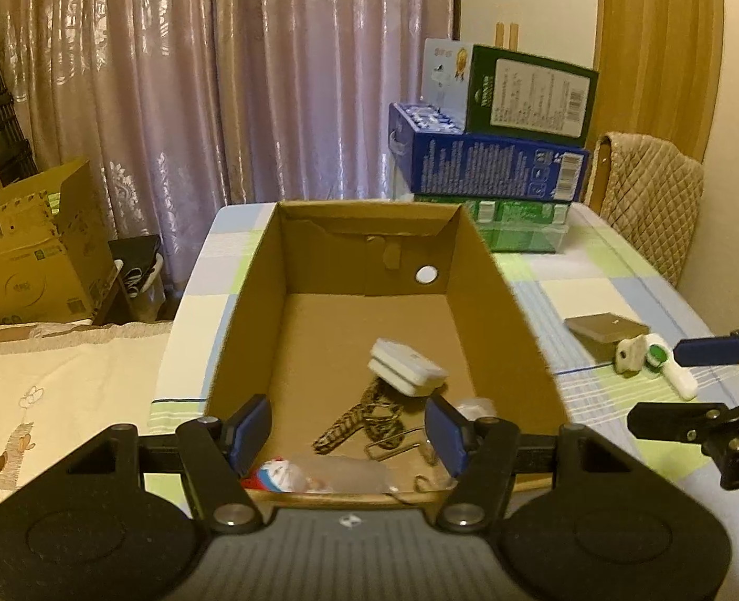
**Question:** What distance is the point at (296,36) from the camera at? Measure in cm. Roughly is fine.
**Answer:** about 117 cm

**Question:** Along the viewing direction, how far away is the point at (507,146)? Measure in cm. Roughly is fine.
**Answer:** about 49 cm

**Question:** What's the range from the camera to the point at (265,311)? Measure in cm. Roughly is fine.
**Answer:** about 37 cm

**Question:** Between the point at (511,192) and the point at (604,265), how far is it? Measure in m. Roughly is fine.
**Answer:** about 0.23 m

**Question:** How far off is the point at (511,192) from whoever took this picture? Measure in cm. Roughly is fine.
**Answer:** about 53 cm

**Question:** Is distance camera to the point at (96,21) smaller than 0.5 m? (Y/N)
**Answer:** N

